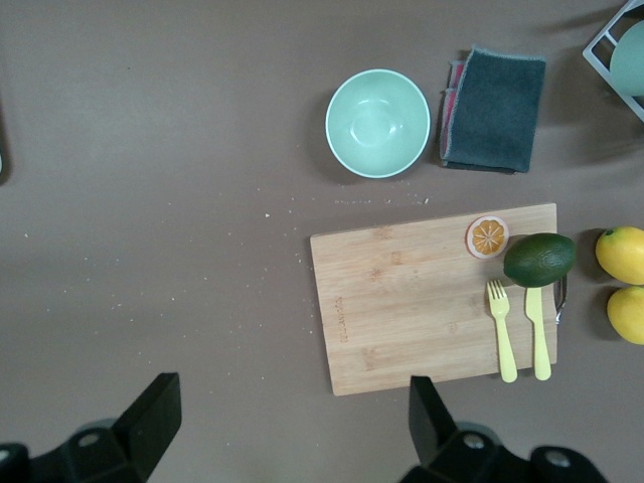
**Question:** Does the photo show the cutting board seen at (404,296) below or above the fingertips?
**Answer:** In the photo, the cutting board seen at (404,296) is above the fingertips.

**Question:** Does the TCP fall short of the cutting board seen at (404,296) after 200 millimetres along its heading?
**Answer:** Yes

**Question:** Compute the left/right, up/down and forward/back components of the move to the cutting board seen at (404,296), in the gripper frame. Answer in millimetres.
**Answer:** In the end effector's own frame, reaching the cutting board seen at (404,296) takes a move of 122 millimetres to the right, 55 millimetres down and 360 millimetres forward.

